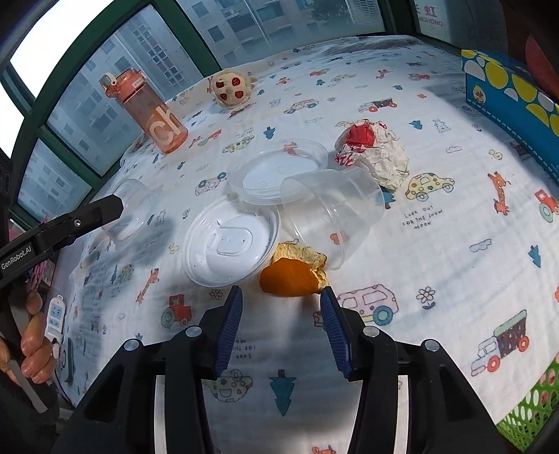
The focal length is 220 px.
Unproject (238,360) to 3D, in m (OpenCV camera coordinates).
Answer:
(-0.029, 0.088, 0.135)

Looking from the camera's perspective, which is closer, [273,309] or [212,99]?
[273,309]

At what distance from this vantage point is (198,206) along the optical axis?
0.795 feet

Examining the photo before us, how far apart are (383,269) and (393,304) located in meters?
0.025

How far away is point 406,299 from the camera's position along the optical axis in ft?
0.372

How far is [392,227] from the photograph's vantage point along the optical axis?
141 mm

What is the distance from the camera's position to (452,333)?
8.8 cm

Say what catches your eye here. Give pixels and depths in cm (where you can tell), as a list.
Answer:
- crumpled red-and-white wrapper (374, 157): 13.2 cm
- orange peel (289, 275): 13.0 cm
- flat clear lid (231, 241)
- green mesh basket (530, 412)

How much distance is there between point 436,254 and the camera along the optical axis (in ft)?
0.385

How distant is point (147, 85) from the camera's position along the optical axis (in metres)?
0.277

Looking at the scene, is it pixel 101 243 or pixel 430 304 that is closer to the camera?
pixel 430 304

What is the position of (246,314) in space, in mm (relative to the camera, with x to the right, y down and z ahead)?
(-24, 57, 153)

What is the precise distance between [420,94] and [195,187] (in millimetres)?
344

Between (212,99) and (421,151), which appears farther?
(212,99)

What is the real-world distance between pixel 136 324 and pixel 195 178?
8.19 inches

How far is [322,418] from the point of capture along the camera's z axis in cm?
9.3

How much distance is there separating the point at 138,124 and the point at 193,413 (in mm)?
477

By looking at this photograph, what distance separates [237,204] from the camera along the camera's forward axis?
21.1 cm
